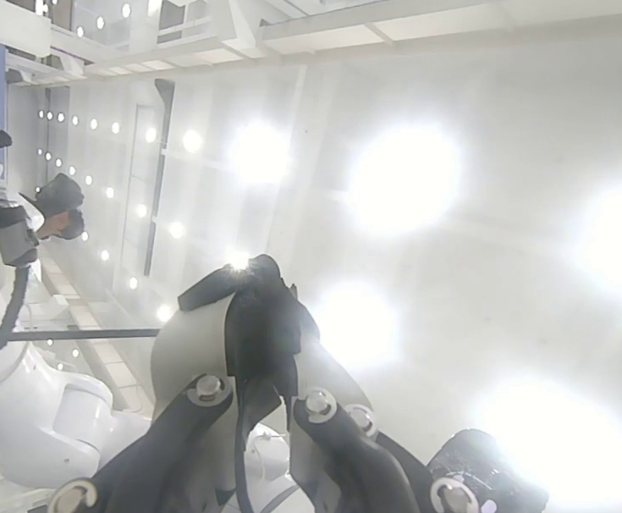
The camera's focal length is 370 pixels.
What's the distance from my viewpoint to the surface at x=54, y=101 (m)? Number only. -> 6.99
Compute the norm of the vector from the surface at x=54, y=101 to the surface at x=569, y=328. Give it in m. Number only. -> 8.55
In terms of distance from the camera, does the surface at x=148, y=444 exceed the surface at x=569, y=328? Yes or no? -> No.
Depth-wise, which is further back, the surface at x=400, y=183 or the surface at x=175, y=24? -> surface at x=175, y=24
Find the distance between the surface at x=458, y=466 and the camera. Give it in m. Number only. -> 0.59
